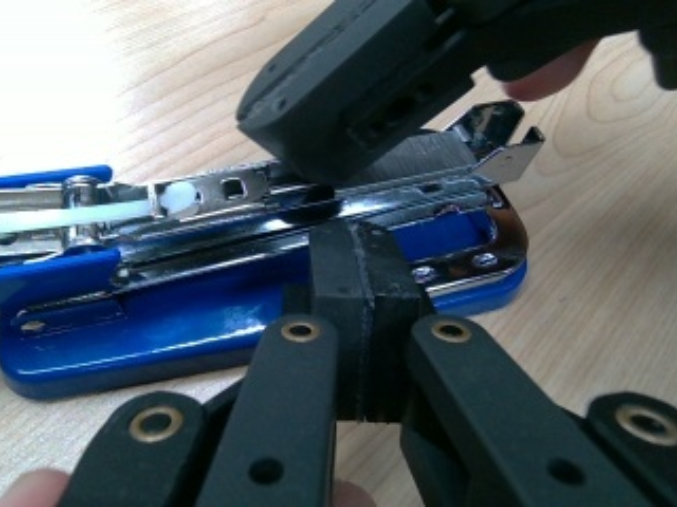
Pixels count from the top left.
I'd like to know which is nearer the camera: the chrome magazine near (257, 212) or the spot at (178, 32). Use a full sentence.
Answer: Between the chrome magazine near (257, 212) and the spot at (178, 32), the one more in the foreground is the chrome magazine near (257, 212).
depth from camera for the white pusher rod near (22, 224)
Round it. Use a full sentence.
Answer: The z-distance from the camera to the white pusher rod near (22, 224) is 9 cm.
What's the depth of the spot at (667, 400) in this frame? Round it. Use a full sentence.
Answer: The distance from the camera to the spot at (667, 400) is 13 cm.
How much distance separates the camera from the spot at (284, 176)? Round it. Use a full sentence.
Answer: Looking through the camera, the spot at (284, 176) is about 10 cm away.
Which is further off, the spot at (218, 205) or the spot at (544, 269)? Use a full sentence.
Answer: Ranking the spot at (218, 205) and the spot at (544, 269) by depth, the farther comes out as the spot at (544, 269).
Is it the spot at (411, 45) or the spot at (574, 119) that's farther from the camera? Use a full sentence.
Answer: Depth comparison of the spot at (411, 45) and the spot at (574, 119): the farther is the spot at (574, 119).
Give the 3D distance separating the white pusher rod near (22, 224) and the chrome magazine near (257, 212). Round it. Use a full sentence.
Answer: A straight line from the white pusher rod near (22, 224) to the chrome magazine near (257, 212) would be 5 cm long.
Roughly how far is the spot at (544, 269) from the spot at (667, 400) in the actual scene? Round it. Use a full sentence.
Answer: The real-world distance between the spot at (544, 269) and the spot at (667, 400) is approximately 4 cm.
